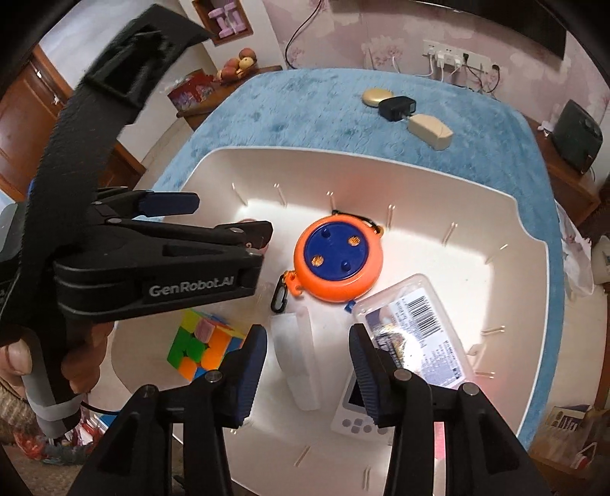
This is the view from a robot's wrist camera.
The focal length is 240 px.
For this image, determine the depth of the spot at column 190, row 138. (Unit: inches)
about 15.4 inches
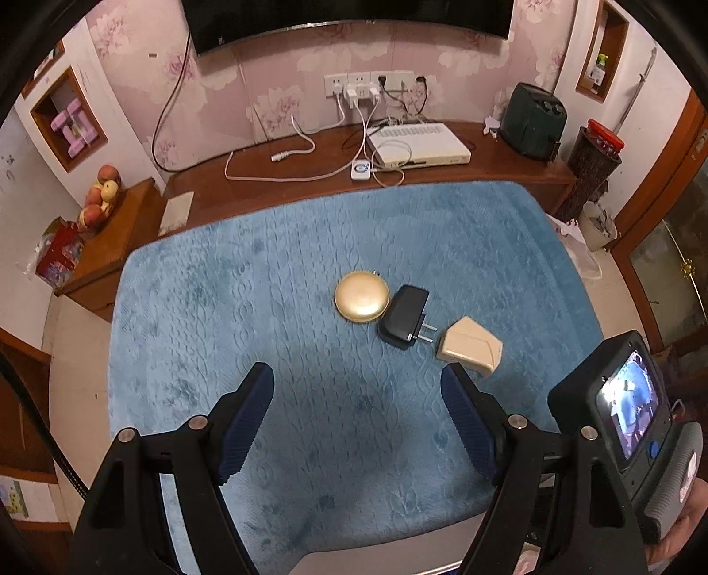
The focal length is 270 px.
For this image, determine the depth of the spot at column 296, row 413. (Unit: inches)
about 9.1 inches
